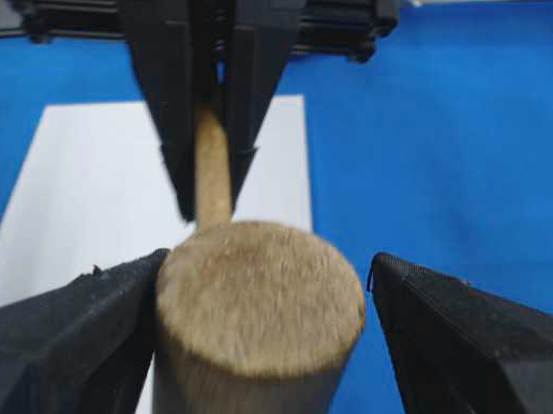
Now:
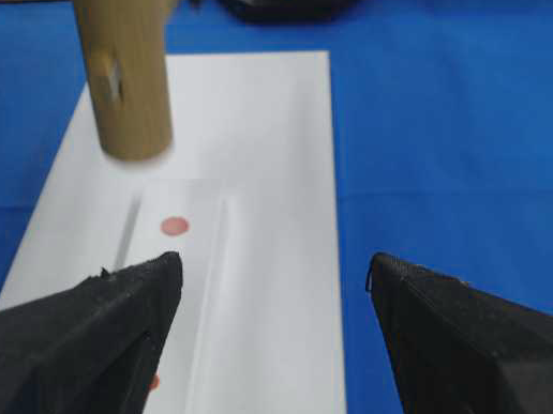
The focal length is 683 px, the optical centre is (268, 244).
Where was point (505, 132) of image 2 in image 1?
[504, 193]
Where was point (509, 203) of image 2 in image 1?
[514, 284]
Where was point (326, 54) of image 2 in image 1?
[300, 99]
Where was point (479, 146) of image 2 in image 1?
[476, 211]
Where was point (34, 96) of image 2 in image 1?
out of view
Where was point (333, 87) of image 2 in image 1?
[310, 139]
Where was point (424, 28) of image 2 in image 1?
[409, 65]
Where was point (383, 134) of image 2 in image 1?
[367, 197]
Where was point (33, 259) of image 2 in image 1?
out of view
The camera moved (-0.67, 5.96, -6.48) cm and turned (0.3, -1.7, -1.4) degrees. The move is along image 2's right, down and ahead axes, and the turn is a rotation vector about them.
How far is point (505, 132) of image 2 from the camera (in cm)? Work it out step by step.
Same point in image 1: (504, 193)
Lens distortion: small
Corrected for the turn = (504, 193) rotated by (-0.3, 1.7, 1.4) degrees = (528, 202)
Shift in y = 202 - 132 = 70 px
Pixels from centre = 202 - 244 = -42 px
Depth = (focal length * move down - pixels from centre * move ahead) / shift = (683 * 5.96 - (-42) * (-6.48)) / 70 = (4070.68 - 272.16) / 70 = 3798.52 / 70 = 54.3 cm
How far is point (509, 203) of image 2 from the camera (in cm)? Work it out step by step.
Same point in image 1: (514, 284)
Lens distortion: small
Corrected for the turn = (514, 284) rotated by (-0.3, 1.7, 1.4) degrees = (536, 294)
Shift in y = 294 - 203 = 91 px
Pixels from centre = 294 - 244 = 50 px
Depth = (focal length * move down - pixels from centre * move ahead) / shift = (683 * 5.96 - 50 * (-6.48)) / 91 = (4070.68 - (-324)) / 91 = 4394.68 / 91 = 48.3 cm
